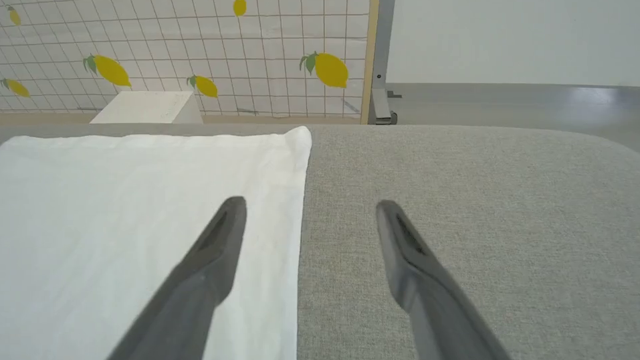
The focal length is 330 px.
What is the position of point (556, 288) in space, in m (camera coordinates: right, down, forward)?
(0.156, 0.071, 0.224)

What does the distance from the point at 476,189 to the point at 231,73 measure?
71.5 centimetres

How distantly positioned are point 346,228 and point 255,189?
85mm

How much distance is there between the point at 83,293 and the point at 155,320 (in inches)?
8.02

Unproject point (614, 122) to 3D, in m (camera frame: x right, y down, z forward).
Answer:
(0.853, -0.166, 0.977)

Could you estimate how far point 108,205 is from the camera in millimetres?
268

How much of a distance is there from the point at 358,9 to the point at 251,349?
717 millimetres

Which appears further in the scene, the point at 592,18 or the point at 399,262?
the point at 592,18

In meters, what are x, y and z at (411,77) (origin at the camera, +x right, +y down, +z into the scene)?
(0.274, -0.307, 1.002)

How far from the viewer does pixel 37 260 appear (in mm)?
227

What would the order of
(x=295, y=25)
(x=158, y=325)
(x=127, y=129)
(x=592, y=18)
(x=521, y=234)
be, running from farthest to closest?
(x=592, y=18) → (x=295, y=25) → (x=127, y=129) → (x=521, y=234) → (x=158, y=325)

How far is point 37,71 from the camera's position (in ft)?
2.831

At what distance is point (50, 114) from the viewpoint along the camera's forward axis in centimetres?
96.5

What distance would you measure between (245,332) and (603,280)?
24.1 cm

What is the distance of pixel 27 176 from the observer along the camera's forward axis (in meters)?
0.298

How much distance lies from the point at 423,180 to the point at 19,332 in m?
0.316

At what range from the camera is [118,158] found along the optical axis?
1.043ft

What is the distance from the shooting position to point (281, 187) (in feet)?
0.929

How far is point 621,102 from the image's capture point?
1.020m

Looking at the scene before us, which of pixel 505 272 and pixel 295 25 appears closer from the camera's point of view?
pixel 505 272

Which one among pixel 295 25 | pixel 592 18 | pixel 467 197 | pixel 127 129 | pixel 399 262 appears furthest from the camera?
pixel 592 18

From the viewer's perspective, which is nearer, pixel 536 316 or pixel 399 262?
pixel 399 262

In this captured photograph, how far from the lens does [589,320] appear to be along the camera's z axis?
209 millimetres
